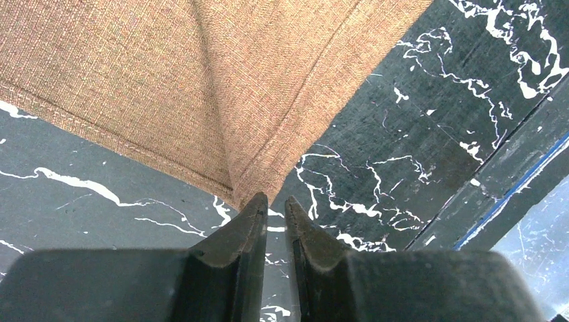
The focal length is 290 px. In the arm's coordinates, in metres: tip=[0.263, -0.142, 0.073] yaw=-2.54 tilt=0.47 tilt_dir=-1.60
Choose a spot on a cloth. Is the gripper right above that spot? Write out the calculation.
Cloth: at (204, 84)
Where the gripper would land: (263, 176)
Offset right in the image ≈ -0.025 m
Offset up in the image ≈ 0.046 m
Image right, in the arm's axes = (cos(yaw), sin(yaw)) = (cos(-2.54), sin(-2.54)) = (-0.824, -0.566)
Image up, in the arm's axes = (-sin(yaw), cos(yaw)) = (0.566, -0.824)
Move = offset right × image right + offset up × image up = -0.025 × (-0.824, -0.566) + 0.046 × (0.566, -0.824) = (0.047, -0.024) m
Target = tip + move = (0.263, -0.142) + (0.047, -0.024) = (0.310, -0.166) m
Distance to move = √(0.047² + (-0.024)²) = 0.053 m
Lined up (within 0.02 m)? 0.053 ≥ 0.02, so no
